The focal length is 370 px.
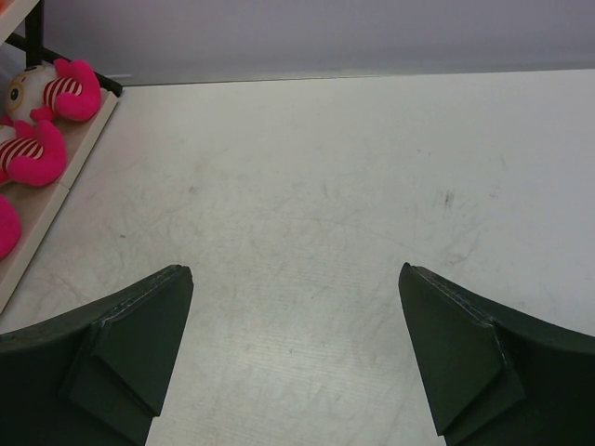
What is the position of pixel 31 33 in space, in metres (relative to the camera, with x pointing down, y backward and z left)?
(-0.345, -0.665, 0.485)

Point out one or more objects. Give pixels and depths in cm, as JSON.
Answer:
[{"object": "pink dolls", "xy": [60, 91], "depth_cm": 66.3}, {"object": "table", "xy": [296, 269], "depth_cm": 47.9}]

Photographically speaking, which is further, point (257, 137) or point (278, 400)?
point (257, 137)

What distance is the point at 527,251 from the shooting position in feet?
1.40

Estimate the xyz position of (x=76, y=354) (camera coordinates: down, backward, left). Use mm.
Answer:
(27, -75, 45)

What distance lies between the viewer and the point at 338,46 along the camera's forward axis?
0.65m

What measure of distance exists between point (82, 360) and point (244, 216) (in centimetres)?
46.8

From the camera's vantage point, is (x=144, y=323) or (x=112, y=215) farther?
(x=112, y=215)

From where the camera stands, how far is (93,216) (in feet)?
2.00

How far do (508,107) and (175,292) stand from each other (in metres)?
0.58

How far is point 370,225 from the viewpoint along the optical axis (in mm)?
489

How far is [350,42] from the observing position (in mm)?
640

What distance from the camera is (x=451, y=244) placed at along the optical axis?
0.45 metres

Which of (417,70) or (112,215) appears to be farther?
(417,70)

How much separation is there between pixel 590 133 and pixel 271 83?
1.668ft

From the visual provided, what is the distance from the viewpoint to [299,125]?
614mm

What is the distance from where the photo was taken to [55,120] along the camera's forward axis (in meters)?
0.70

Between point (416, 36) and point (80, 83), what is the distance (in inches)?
24.00
